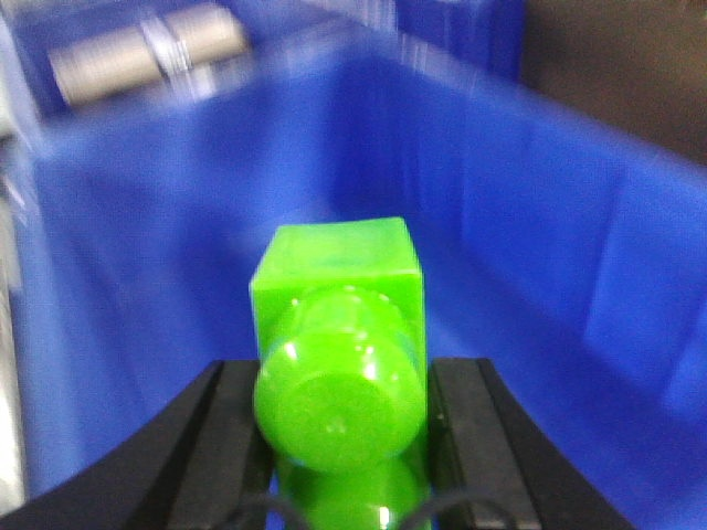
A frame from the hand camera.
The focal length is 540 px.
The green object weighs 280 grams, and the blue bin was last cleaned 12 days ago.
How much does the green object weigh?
280 grams
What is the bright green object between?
Two dark gripper fingers
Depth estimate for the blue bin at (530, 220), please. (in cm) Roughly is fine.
Approximately 40 centimetres.
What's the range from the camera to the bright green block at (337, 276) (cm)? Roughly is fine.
That's 10 centimetres.
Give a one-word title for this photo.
Gripping
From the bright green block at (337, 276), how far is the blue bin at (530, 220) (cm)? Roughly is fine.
About 33 centimetres.
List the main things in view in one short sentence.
There is a shiny green object, a pair of dark gripper fingers and a blue bin.
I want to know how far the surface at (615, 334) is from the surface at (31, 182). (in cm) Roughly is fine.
Around 42 centimetres, point to point.
